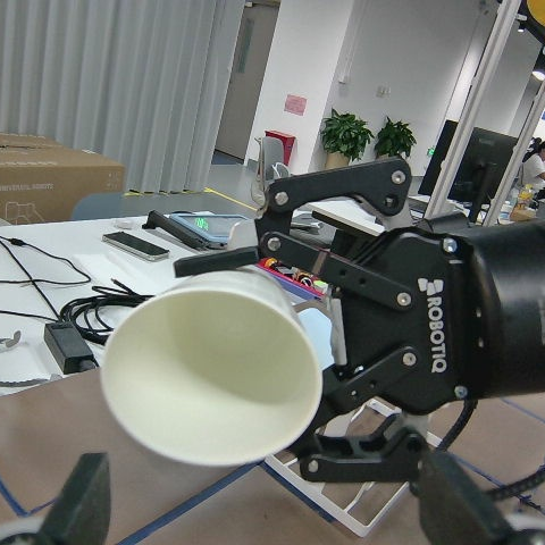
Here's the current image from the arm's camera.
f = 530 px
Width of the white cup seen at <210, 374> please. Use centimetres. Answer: Roughly 7.9 centimetres.
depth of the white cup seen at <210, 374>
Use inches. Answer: Roughly 9.3 inches.
